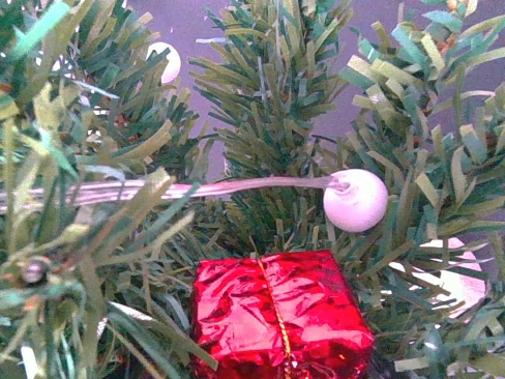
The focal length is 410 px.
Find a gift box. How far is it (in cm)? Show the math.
Location: (278, 341)
Endpoints: (193, 364), (368, 362)
Span in the image = sqrt((368 - 193)^2 + (364 - 362)^2) = 175 px
Real span ≈ 3.5 cm
Distance from the camera = focal length * real span / span in the image = 410 * 3.5 / 175 = 8.2 cm
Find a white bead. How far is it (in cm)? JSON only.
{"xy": [355, 201], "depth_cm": 9.3}
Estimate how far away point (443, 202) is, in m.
0.085
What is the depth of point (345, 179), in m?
0.092
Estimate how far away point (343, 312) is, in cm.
8.3
